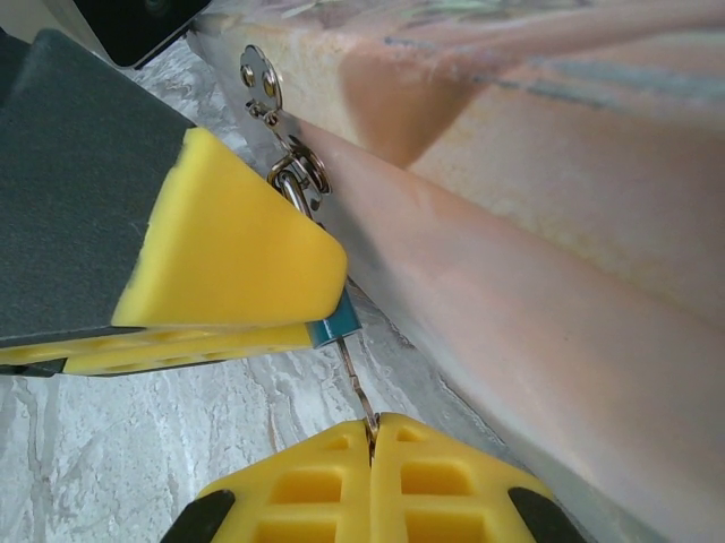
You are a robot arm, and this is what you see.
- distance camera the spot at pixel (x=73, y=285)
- Roughly 2.6in
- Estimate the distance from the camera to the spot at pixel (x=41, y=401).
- Roughly 11.2in
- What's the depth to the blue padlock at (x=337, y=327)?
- Roughly 3.6in
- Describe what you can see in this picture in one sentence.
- Yellow gripper fingers at the bottom hold a key in a blue padlock hanging from a metal hasp on a pinkish box, while another yellow-tipped gripper reaches in from the left over a grey marbled surface.
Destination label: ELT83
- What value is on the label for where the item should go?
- The destination label is ELT83.
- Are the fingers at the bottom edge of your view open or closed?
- Closed, pinching a thin object
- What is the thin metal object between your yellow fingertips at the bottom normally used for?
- Opening a lock
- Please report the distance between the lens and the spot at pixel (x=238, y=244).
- Roughly 3.0in
